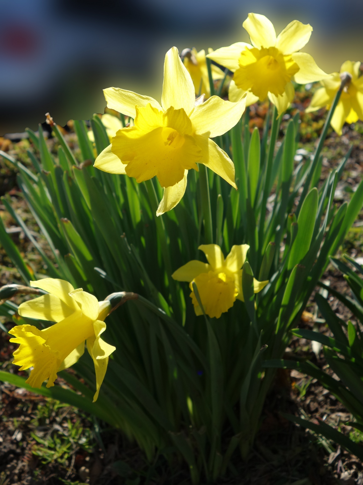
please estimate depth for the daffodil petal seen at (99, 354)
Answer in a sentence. Seen from the camera, the daffodil petal seen at (99, 354) lies at a depth of 0.30 metres.
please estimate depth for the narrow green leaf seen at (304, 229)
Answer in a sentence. Seen from the camera, the narrow green leaf seen at (304, 229) lies at a depth of 0.38 metres.
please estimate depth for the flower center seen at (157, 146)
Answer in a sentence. Seen from the camera, the flower center seen at (157, 146) lies at a depth of 0.31 metres.
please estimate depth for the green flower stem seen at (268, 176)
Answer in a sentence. Seen from the camera, the green flower stem seen at (268, 176) lies at a depth of 0.45 metres.
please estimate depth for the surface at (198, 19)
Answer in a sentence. Seen from the camera, the surface at (198, 19) lies at a depth of 0.31 metres.
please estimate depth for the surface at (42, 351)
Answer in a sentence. Seen from the camera, the surface at (42, 351) lies at a depth of 0.31 metres.
